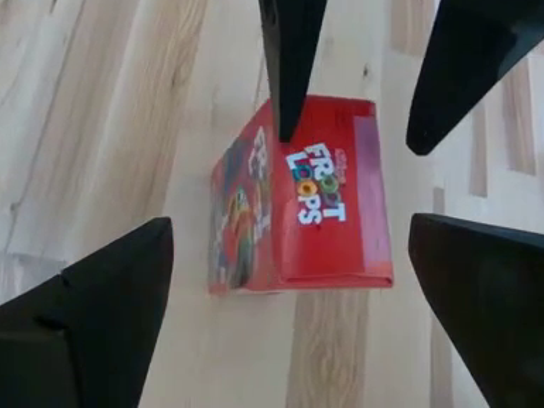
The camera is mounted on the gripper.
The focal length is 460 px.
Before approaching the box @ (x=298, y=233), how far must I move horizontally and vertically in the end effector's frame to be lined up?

0.007 m to the right, 0.023 m down

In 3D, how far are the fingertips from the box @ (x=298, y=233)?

around 0.048 m

